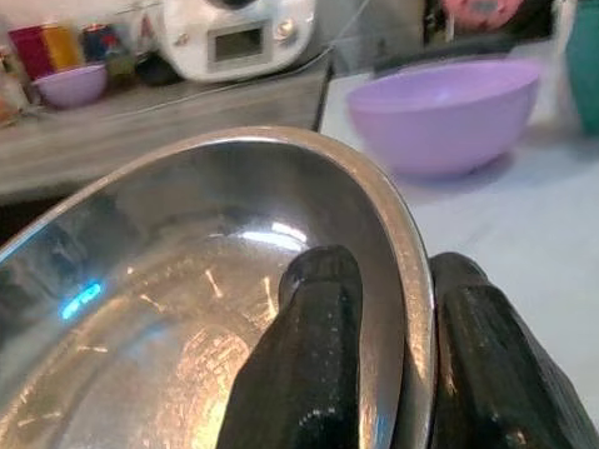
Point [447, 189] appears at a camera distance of 35 cm.
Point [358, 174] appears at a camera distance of 12 cm.
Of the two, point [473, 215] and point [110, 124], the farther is point [110, 124].
